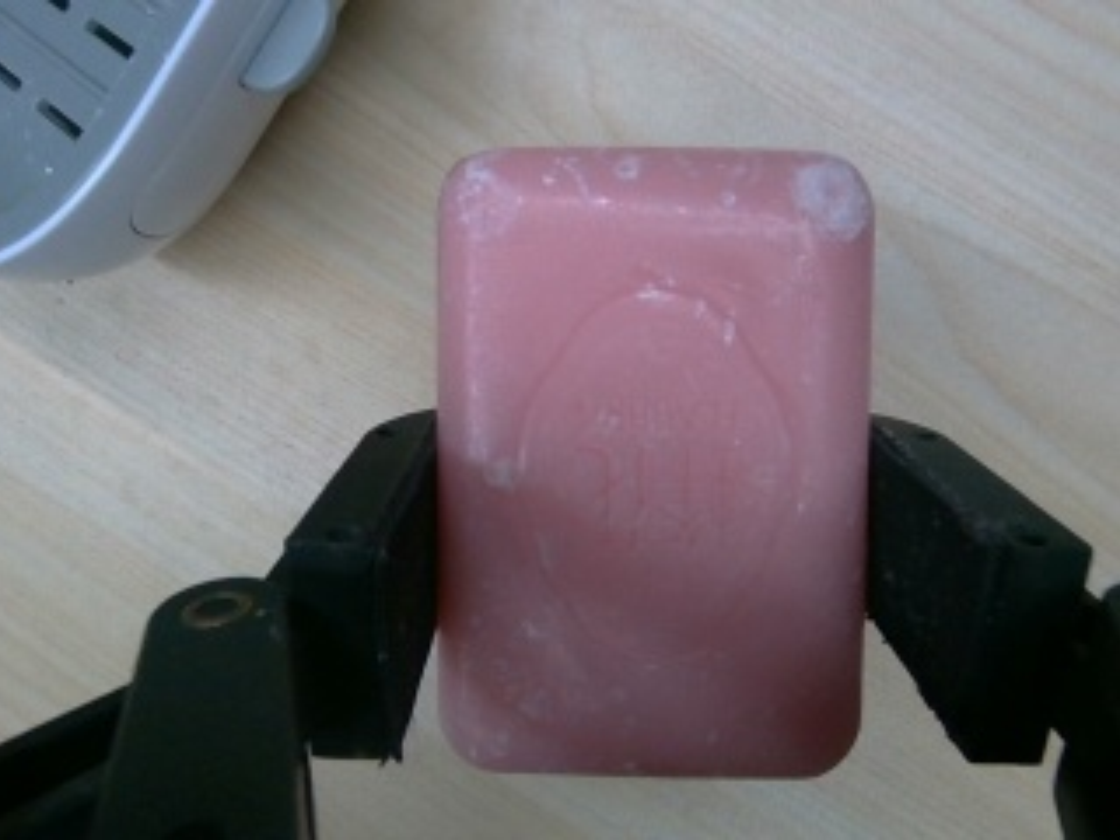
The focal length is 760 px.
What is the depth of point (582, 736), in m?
0.087
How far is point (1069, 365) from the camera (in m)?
0.159
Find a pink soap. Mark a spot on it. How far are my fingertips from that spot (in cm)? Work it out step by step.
Where the fingertips would meet: at (640, 463), depth: about 11.2 cm
Pink soap: at (656, 376), depth: about 8.4 cm
Forward = object depth - fingertip depth = 8.4 - 11.2 = -2.8 cm
Right of the fingertips: about 0.0 cm
Down from the fingertips: about -1.1 cm
Total distance = sqrt(forward^2 + right^2 + down^2) = sqrt((-2.8)^2 + 0.0^2 + (-1.1)^2) = 3.0 cm
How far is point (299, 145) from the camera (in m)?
0.169
